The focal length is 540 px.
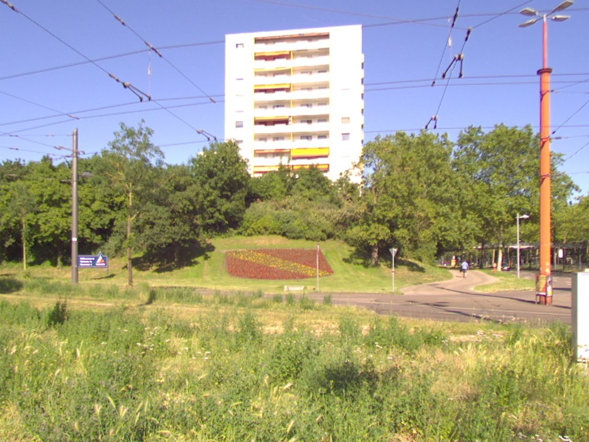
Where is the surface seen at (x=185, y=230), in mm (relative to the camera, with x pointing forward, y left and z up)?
(43554, 8873, -715)

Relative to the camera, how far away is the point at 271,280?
42202 millimetres

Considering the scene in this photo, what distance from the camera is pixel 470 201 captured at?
7136 centimetres

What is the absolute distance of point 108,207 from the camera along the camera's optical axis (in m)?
55.0

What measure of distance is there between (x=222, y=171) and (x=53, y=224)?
16.8m

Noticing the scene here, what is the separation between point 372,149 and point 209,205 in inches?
630

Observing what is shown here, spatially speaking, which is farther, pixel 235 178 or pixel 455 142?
pixel 455 142

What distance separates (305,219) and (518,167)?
38917mm

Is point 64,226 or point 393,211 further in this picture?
point 64,226

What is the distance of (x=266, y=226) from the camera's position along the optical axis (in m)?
54.1

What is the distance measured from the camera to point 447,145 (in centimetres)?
7747

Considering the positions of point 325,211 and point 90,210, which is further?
point 325,211

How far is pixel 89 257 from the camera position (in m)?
44.3

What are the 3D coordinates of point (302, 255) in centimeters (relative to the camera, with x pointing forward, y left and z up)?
(4985, -68, -311)

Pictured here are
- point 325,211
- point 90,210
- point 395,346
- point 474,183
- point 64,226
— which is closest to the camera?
point 395,346

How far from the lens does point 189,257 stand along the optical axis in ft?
162

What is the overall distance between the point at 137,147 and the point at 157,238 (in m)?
19.2

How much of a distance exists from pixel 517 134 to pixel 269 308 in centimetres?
6303

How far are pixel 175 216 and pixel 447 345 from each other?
124ft

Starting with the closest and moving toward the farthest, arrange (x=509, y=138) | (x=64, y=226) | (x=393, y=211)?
(x=393, y=211)
(x=64, y=226)
(x=509, y=138)

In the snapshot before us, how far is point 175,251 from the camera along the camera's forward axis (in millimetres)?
46415

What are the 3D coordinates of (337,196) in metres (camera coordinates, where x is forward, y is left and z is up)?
(60.73, -4.67, 2.64)

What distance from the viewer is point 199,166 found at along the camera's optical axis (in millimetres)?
52225
